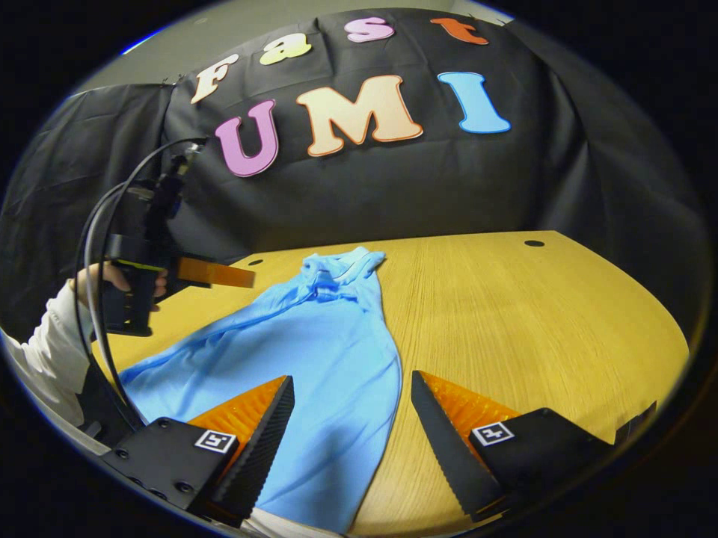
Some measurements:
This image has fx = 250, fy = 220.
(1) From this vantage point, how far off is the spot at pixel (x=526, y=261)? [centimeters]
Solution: The camera sees the spot at pixel (x=526, y=261) at a depth of 40.7 centimeters.
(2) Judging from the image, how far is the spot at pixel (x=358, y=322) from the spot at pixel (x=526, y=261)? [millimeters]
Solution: Taking depth into account, the spot at pixel (x=358, y=322) and the spot at pixel (x=526, y=261) are 374 millimeters apart.
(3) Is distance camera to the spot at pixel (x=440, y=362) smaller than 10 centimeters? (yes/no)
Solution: No.
